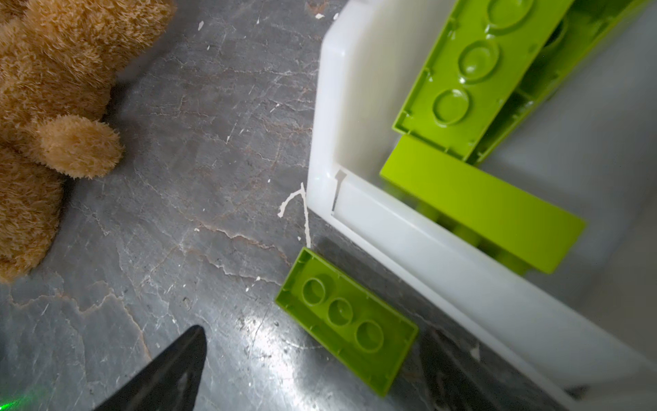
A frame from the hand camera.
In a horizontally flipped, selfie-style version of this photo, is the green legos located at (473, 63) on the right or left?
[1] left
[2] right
[1] left
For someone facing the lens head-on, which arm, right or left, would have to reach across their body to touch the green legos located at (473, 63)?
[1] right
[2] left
[1] right
